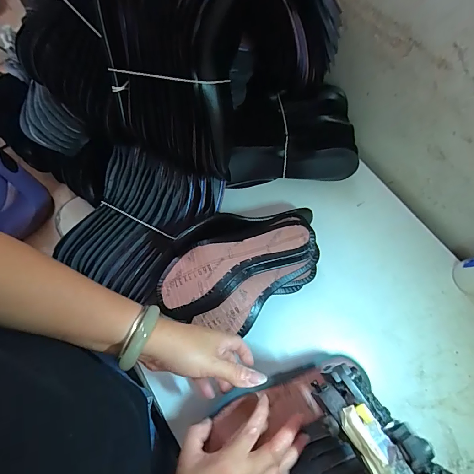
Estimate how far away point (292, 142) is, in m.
0.531
